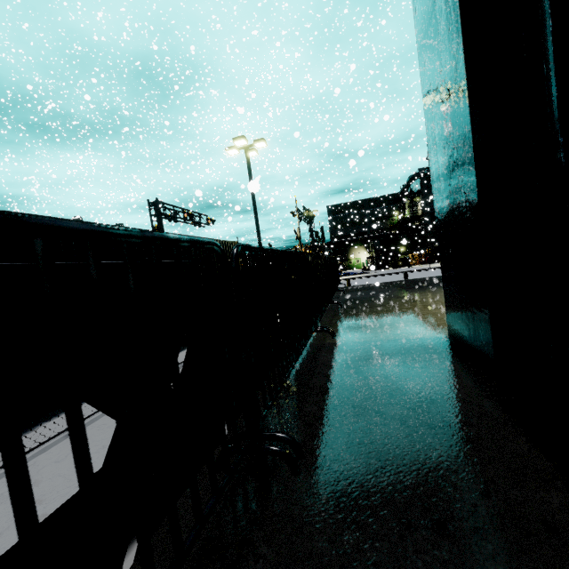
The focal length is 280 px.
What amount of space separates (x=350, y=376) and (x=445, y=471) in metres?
0.99

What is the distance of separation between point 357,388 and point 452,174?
5.30 ft

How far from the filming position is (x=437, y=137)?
2.20 meters

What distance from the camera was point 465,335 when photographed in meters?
2.14

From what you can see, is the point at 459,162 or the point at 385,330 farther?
the point at 385,330

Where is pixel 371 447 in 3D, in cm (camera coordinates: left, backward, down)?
(-38, -126, 72)

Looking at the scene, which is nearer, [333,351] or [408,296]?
[333,351]

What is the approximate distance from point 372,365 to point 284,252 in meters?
1.10

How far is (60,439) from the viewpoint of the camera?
4.99m

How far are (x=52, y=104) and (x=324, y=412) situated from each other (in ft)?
38.9

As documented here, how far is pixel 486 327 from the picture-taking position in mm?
1752

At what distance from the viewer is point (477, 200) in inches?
65.2

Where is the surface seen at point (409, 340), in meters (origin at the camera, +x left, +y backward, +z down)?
(-1.17, -2.68, 0.53)

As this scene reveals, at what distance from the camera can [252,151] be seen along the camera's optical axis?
17469 millimetres

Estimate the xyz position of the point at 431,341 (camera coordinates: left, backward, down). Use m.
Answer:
(-1.33, -2.56, 0.52)

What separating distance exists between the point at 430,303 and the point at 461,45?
340 cm

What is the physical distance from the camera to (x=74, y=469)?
4047 mm

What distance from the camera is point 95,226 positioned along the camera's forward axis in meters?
0.58

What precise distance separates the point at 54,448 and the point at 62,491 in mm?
1462

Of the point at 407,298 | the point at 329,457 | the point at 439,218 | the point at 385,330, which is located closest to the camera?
the point at 329,457

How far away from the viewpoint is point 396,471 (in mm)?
1100

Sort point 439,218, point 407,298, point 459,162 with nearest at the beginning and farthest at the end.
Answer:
1. point 459,162
2. point 439,218
3. point 407,298
